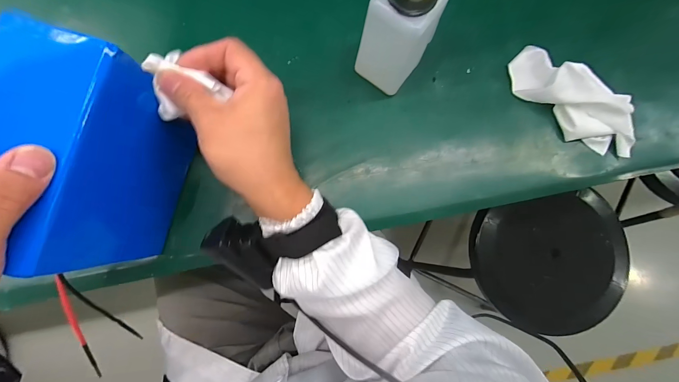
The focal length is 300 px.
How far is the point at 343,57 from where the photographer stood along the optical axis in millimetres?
328

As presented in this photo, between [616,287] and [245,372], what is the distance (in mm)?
640

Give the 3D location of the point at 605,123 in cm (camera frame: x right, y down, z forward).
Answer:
(27.6, -7.0, 31.5)

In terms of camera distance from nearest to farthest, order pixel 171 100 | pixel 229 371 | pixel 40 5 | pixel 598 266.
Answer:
pixel 171 100
pixel 40 5
pixel 229 371
pixel 598 266

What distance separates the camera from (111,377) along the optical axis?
0.98 meters

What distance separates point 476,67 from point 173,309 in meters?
0.54

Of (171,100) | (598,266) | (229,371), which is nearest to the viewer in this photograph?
(171,100)

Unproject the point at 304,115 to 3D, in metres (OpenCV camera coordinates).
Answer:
(-0.037, -0.081, 0.328)

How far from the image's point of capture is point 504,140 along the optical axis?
1.083ft

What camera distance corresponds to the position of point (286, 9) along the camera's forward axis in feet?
1.13

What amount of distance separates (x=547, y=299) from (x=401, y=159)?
1.580 feet

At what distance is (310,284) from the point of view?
0.788 ft

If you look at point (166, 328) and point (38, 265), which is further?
point (166, 328)

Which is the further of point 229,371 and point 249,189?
point 229,371

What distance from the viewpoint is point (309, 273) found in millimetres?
243

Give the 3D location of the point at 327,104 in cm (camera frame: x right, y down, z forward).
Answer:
(-1.3, -9.4, 33.1)

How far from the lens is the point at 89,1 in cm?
32.8

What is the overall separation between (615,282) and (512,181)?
0.42 meters

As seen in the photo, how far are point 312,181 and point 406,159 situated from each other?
0.334ft

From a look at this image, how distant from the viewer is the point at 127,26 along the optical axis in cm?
33.0

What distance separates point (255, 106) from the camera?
21.4 cm

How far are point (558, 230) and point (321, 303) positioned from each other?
541mm

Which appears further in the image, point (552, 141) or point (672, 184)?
point (672, 184)
